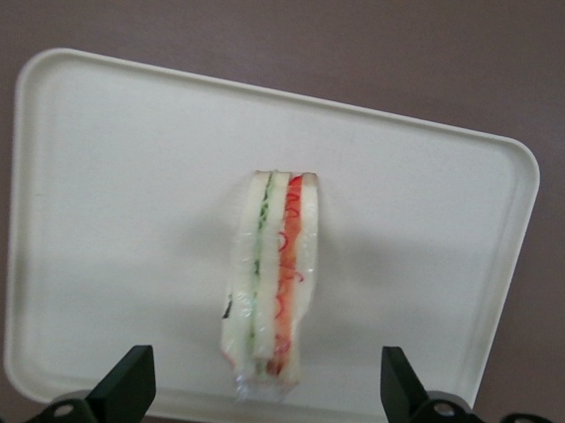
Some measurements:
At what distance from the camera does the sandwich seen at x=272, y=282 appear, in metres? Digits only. 0.229
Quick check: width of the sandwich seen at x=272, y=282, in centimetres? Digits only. 5.3
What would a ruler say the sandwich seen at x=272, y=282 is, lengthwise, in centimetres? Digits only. 15.0
